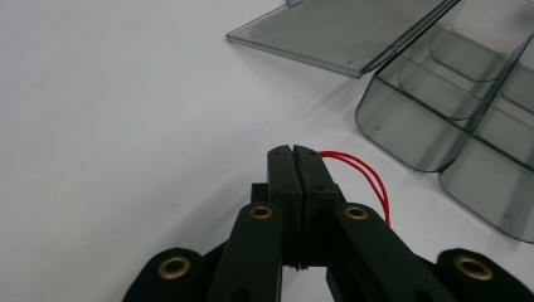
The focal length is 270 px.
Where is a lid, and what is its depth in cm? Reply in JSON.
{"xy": [340, 34], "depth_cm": 25.0}
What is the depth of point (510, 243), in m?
0.154
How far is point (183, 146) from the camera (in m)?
0.169
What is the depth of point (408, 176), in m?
0.172
